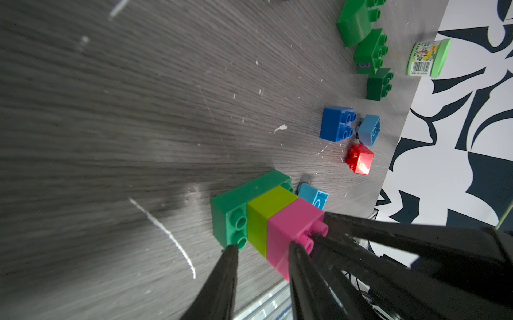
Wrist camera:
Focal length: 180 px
From the jaws, how far left or right is the blue brick near (339, 117)? 7.8 centimeters to the right.
sideways move needed to align with the lime brick near (271, 202)? 0.7 centimeters to the right.
Ignoring left-right and up-down, how far ahead of the fingers along the tool axis is the lime brick near (271, 202)? About 2.8 centimeters.
Tell me how much farther the gripper must advance to line up with the blue brick near (339, 117). About 11.3 centimeters.
Tell me the up/down offset of the lime brick near (271, 202) relative to the end effector's line of sight in the wrist image. 1.0 centimeters up.
